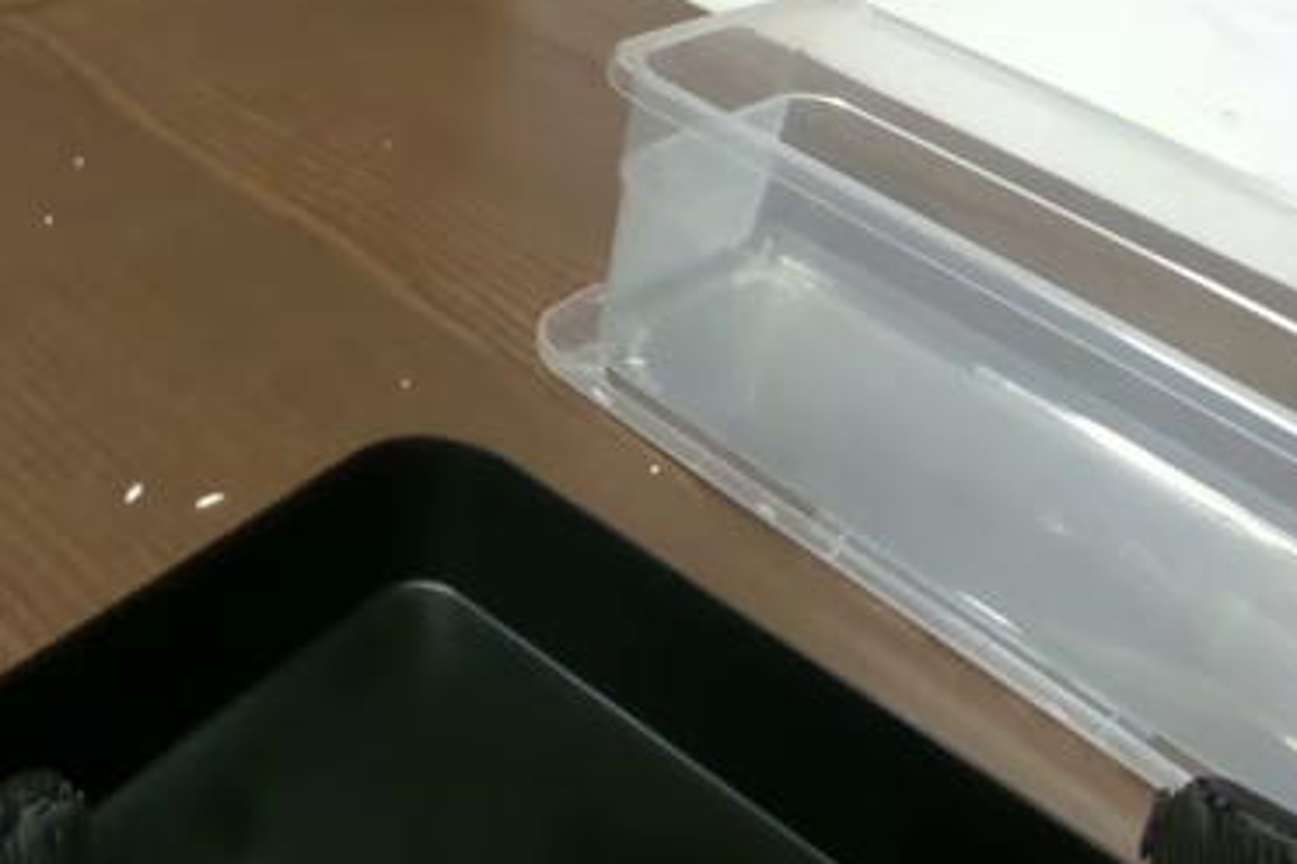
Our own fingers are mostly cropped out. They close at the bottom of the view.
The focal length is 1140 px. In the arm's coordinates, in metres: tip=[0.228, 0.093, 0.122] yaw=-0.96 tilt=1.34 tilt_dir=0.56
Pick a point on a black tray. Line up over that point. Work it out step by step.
Black tray: pixel (519, 823)
Where the gripper would land: below the picture
Offset right in the picture ≈ 0.007 m
Offset up in the picture ≈ 0.081 m
Picture right, in the arm's axes = (cos(yaw), sin(yaw)) = (cos(-0.96), sin(-0.96)) = (0.574, -0.819)
Picture up, in the arm's axes = (-sin(yaw), cos(yaw)) = (0.819, 0.574)
Move = offset right * picture right + offset up * picture up = 0.007 * (0.574, -0.819) + 0.081 * (0.819, 0.574) = (0.070, 0.041) m
Goal = tip + move = (0.228, 0.093) + (0.070, 0.041) = (0.298, 0.134) m
Distance to move = sqrt(0.070^2 + 0.041^2) = 0.081 m
Lined up to begin with (within 0.02 m)? 0.081 >= 0.02, so no
